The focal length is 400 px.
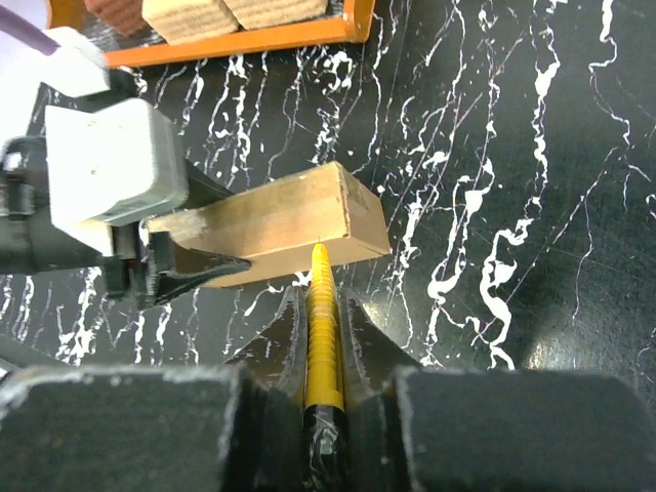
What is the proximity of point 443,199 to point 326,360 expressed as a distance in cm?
25.6

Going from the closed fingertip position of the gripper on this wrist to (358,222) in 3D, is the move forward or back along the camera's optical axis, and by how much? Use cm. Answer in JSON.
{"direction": "forward", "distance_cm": 13.6}

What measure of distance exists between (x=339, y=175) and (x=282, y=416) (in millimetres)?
232

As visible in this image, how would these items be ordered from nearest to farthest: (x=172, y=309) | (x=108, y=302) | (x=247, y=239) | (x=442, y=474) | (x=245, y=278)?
(x=442, y=474) < (x=247, y=239) < (x=245, y=278) < (x=172, y=309) < (x=108, y=302)

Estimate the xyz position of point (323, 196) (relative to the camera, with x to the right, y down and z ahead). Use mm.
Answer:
(-6, -37, 275)

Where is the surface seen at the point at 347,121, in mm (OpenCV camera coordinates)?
(15, -123, 384)

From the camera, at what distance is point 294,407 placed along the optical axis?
0.069 meters

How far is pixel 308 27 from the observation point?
389 mm

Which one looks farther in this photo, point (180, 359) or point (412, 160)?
point (180, 359)

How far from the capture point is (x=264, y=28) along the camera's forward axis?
1.354 feet

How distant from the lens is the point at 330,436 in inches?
3.44

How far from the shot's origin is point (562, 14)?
0.317 m

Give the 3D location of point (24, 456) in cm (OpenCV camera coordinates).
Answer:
(-2.3, 1.6, 3.0)

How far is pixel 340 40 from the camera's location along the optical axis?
1.244 ft

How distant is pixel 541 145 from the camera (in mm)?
308

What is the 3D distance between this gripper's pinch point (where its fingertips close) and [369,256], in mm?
196

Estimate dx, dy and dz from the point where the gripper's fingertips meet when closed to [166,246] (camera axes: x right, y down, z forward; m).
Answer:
(-0.084, -0.021, 0.057)

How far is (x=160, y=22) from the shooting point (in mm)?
431

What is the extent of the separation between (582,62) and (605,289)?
0.574ft

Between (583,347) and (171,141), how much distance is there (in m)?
0.289

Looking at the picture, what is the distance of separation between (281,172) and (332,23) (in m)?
0.148

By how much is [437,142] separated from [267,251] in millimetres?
174

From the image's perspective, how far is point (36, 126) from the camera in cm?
61.3

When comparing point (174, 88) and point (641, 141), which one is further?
point (174, 88)

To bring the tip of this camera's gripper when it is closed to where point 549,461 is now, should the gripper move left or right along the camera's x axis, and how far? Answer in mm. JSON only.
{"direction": "right", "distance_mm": 18}

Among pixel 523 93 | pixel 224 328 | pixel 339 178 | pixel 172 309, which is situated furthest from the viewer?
pixel 172 309

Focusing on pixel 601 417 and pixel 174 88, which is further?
pixel 174 88
